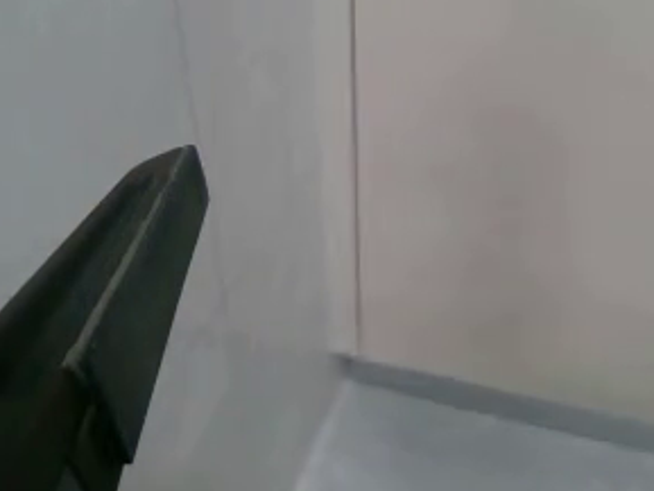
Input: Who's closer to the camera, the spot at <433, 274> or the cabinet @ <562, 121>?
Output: The cabinet @ <562, 121>.
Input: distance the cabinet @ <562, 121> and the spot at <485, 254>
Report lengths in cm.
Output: 17.4 centimeters.
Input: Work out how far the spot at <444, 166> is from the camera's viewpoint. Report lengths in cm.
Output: 70.0 centimeters.
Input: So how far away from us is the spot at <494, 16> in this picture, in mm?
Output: 594 millimeters.
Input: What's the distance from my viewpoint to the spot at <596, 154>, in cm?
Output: 63.6 centimeters.
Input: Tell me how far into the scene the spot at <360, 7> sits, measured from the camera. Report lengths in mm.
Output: 635 millimeters.
